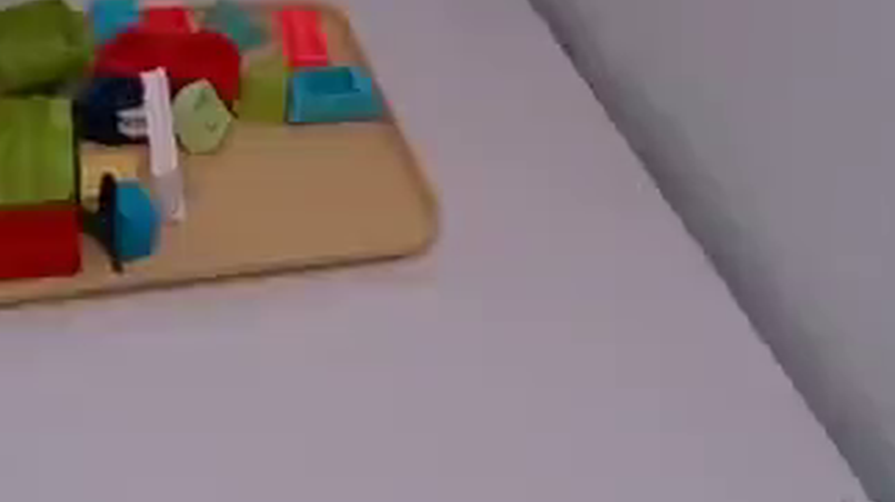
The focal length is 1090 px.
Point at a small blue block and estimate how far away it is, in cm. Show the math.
Location: (333, 95)
Edges: (289, 95), (378, 95)
Span in pixels = 378 - 289 = 89 px
Actual span ~ 5.8 cm
Depth = focal length * actual span / span in pixels = 1090 * 5.8 / 89 = 71.0 cm
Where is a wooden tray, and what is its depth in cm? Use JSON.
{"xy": [295, 195], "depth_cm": 65.1}
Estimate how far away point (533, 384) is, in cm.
56.1
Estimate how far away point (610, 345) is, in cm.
58.5
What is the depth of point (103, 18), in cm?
73.7
